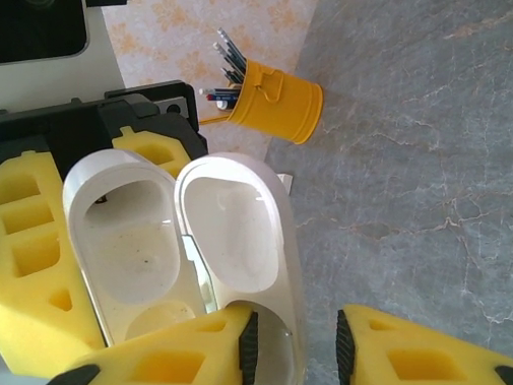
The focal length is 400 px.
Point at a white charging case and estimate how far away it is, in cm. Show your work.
Position in the image: (170, 250)
Opposite edges: (84, 279), (299, 274)
Size in the image = sqrt((299 - 84)^2 + (279 - 274)^2) = 215 px
True size: about 4.3 cm
Distance from the camera = focal length * true size / size in the image = 400 * 4.3 / 215 = 8.0 cm
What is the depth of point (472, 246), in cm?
27.5
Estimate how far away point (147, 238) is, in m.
0.09
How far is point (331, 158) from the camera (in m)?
0.49
